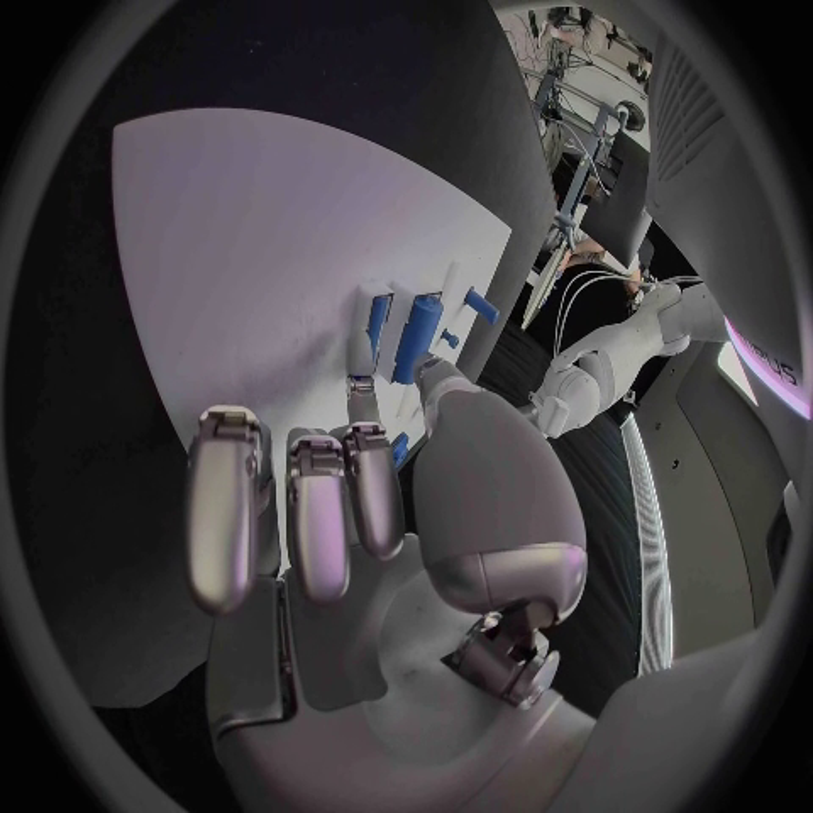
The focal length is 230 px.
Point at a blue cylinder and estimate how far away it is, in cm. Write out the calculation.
Location: (424, 317)
Edges: (401, 334), (430, 345)
Size in pixels = sqrt((430 - 401)**2 + (345 - 334)**2) = 31 px
True size ~ 2.3 cm
Depth = focal length * true size / size in pixels = 230 * 2.3 / 31 = 17.1 cm
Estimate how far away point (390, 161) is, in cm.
9.6
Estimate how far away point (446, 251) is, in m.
0.184
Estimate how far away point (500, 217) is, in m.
0.237
